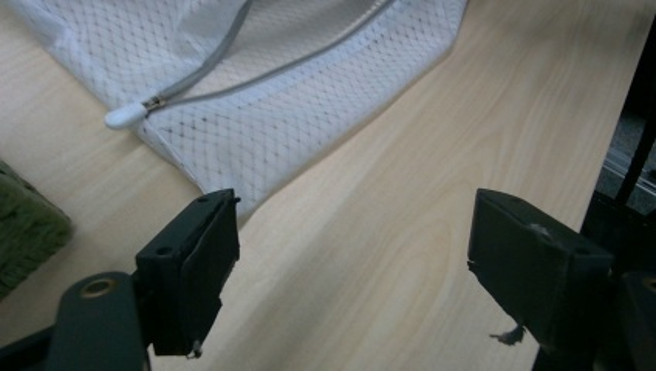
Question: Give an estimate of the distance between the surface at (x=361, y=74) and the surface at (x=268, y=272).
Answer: 0.134 m

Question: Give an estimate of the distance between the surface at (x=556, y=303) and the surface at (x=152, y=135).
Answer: 0.180 m

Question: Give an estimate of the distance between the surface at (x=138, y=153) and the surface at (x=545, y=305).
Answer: 0.181 m

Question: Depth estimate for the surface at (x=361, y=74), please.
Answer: 0.212 m

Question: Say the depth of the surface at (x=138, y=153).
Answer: 0.172 m

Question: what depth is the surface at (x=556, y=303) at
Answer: 0.065 m

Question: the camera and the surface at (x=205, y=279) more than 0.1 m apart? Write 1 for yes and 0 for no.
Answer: 0

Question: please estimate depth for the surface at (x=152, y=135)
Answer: 0.173 m

